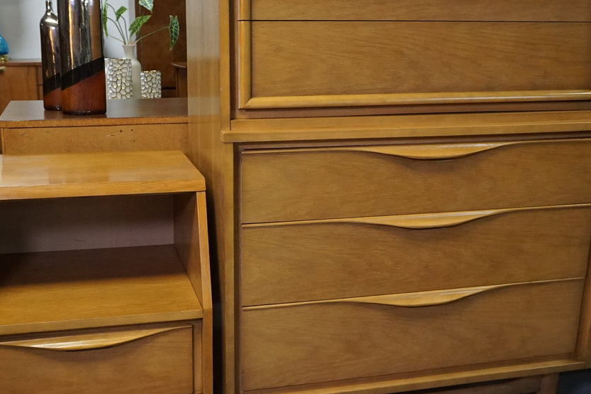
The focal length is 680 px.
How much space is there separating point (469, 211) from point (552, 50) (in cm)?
37

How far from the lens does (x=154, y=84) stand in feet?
8.74

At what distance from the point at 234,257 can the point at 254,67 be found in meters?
0.36

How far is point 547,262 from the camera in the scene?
1538mm

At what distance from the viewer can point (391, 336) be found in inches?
57.3

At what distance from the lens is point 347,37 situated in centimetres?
131

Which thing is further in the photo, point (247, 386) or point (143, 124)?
point (143, 124)

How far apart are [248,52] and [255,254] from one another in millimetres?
384

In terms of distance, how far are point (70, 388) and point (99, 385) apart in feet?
0.19

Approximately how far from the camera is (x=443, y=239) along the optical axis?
1.44 m

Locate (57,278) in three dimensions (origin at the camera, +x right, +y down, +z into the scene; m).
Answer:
(-0.52, 0.18, 1.44)

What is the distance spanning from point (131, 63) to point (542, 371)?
1567 mm

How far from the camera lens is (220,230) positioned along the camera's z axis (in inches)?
52.6

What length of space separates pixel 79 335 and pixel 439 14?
0.93 metres

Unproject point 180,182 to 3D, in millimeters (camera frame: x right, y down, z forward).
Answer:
(-223, -28, 1308)

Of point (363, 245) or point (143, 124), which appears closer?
point (363, 245)

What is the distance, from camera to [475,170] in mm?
1425

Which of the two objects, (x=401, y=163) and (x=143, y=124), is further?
(x=143, y=124)

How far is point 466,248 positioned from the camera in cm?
146

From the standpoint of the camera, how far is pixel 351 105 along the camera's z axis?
1331 millimetres

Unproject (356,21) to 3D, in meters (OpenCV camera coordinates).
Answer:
(0.11, -0.33, 1.31)
